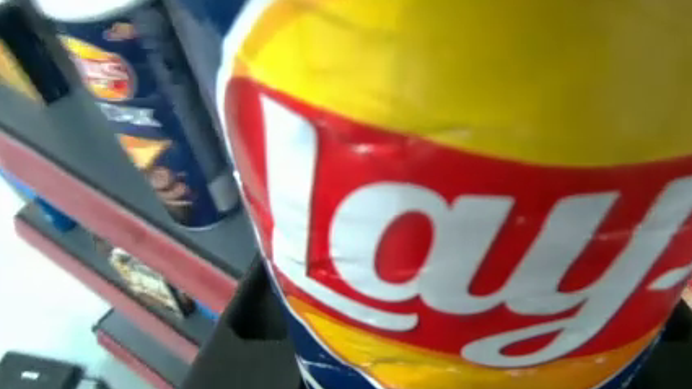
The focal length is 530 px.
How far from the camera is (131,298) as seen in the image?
93.5 centimetres

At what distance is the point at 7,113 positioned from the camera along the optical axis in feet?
1.973

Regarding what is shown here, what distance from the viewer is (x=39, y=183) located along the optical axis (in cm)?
55.0

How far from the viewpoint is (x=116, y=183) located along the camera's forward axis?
0.494 meters

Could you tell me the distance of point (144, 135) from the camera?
35.4 centimetres

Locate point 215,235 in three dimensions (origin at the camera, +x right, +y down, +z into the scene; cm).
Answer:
(-10.0, 3.3, 43.4)

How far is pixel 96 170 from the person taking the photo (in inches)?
20.10

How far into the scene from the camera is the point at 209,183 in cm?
39.3

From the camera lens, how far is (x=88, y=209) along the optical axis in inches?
19.62

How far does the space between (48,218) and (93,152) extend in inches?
24.97

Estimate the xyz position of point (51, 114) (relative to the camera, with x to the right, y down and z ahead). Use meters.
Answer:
(-0.302, -0.082, 0.586)

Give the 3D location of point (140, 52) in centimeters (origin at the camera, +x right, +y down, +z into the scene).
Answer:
(-11.2, -7.9, 30.9)

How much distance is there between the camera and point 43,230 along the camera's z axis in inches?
42.77
